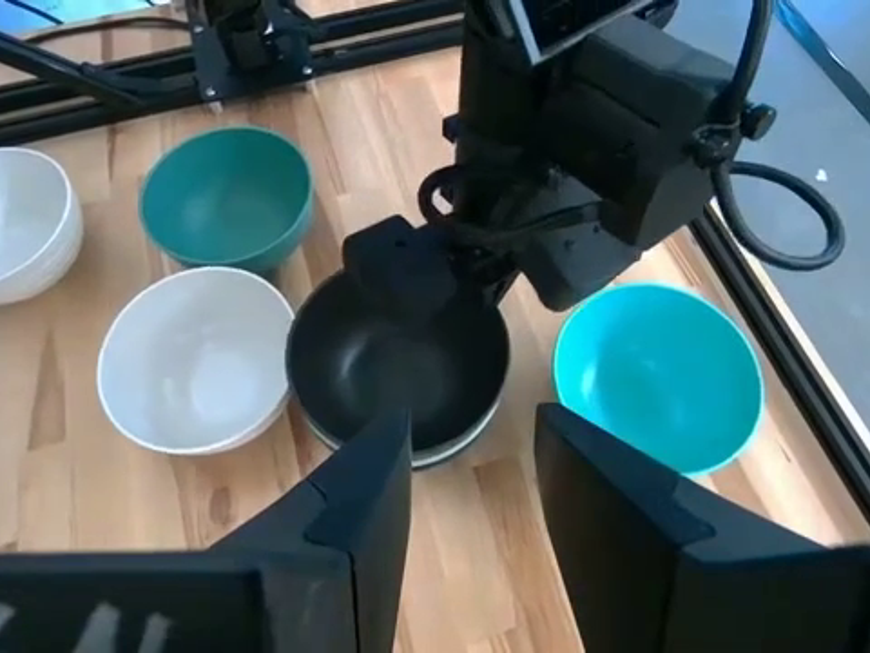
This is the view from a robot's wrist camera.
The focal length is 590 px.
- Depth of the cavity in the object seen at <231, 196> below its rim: 6.3 cm
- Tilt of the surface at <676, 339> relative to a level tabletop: 56 deg
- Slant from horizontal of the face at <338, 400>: 44 deg
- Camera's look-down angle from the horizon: 64 deg
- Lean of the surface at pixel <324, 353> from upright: 37 deg
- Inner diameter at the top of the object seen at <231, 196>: 14.2 cm
